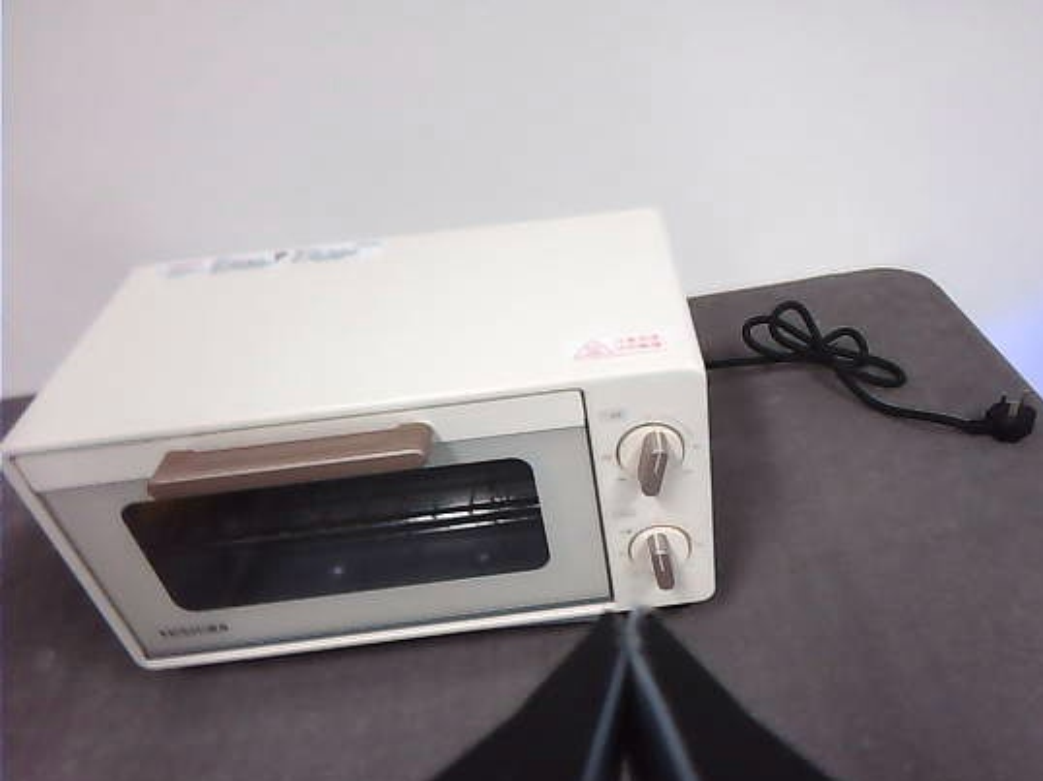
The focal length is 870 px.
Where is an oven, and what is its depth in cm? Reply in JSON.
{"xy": [388, 429], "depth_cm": 44.5}
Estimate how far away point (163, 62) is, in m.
0.71
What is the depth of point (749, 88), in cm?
79.2
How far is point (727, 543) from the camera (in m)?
0.63
